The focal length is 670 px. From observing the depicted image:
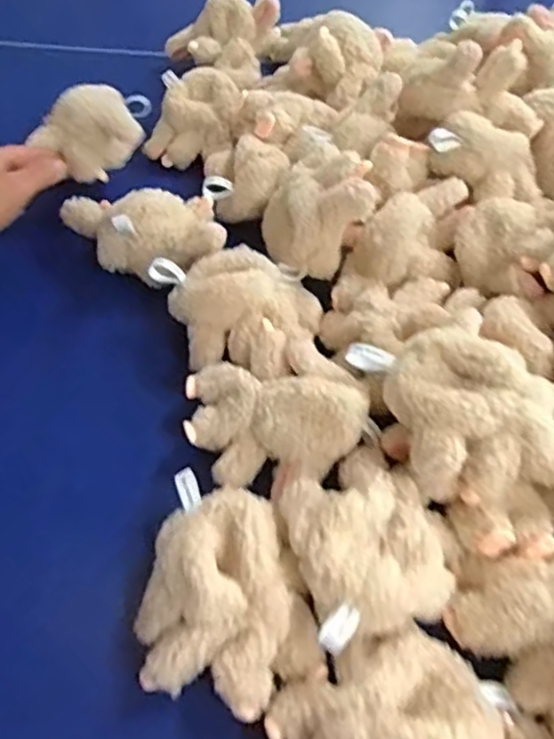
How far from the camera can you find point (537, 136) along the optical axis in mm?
609

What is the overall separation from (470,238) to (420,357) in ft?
0.507

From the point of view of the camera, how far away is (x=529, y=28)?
0.655 meters

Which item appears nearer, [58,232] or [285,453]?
[285,453]

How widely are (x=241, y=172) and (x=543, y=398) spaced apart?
1.018 feet

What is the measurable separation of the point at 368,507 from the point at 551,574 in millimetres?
108

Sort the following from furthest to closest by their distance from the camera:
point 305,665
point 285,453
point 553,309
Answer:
point 553,309 → point 285,453 → point 305,665

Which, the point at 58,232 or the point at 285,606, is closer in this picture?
the point at 285,606

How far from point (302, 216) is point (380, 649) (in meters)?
0.308

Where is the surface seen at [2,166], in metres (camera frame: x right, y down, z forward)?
(-0.214, -0.158, 0.494)

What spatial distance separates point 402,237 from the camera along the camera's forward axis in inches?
20.21

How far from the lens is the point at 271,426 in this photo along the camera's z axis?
0.445 metres

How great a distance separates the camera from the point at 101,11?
956 millimetres

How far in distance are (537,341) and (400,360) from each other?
0.095 metres

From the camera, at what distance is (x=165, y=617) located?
38.4 cm

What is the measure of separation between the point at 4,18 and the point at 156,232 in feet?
2.076

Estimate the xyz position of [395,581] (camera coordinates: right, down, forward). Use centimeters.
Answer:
(6.4, 11.6, 38.4)

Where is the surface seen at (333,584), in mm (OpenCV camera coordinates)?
(30, 119, 382)

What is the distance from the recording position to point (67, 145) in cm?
57.1

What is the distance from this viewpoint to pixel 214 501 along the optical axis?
1.364ft

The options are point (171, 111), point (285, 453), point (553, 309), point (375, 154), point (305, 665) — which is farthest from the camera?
point (171, 111)

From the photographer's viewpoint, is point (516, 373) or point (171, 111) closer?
point (516, 373)

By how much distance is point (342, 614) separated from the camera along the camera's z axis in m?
0.374
